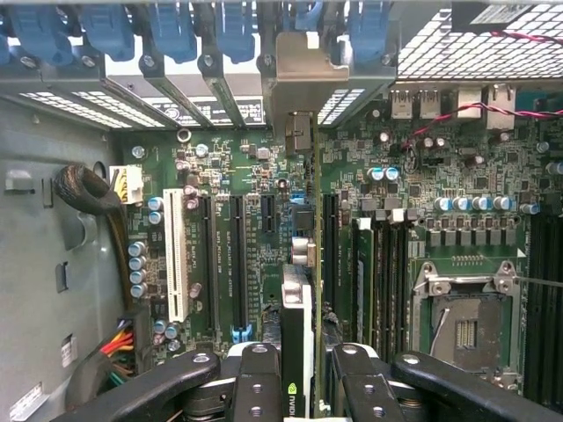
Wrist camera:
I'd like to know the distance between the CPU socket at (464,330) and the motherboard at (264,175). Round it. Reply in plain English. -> Roughly 18 centimeters.
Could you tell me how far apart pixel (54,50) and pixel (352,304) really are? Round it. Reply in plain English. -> That's roughly 21 centimeters.
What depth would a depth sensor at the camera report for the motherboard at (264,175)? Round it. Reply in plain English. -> Roughly 23 centimeters from the viewpoint.
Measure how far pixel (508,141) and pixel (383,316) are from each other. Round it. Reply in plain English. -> About 15 centimeters apart.
